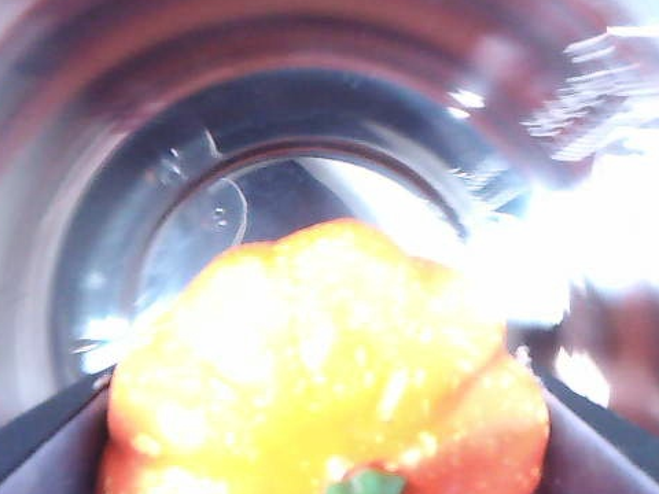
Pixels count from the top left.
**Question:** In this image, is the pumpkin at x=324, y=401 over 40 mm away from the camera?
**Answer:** Yes.

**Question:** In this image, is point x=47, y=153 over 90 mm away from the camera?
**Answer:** Yes.

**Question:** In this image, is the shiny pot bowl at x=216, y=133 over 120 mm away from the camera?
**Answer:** Yes.

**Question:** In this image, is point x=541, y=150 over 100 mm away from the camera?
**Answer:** Yes.

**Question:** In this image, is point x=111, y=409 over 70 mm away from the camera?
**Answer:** Yes.

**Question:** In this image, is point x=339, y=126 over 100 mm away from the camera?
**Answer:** Yes.

